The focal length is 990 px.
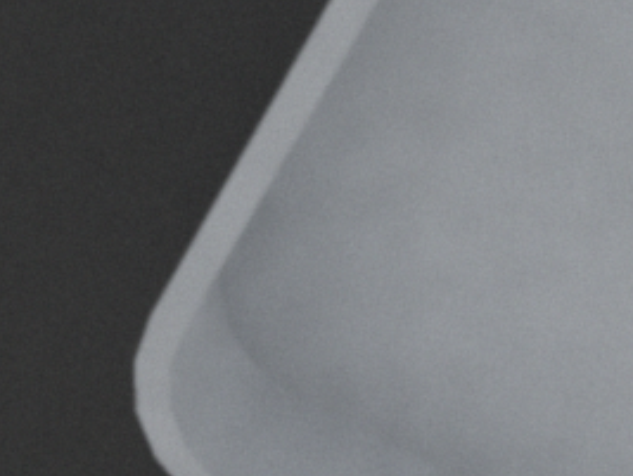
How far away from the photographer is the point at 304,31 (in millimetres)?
137

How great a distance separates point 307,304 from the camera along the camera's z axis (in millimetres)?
151

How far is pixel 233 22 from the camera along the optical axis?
0.138 metres

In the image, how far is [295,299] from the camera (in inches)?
5.96
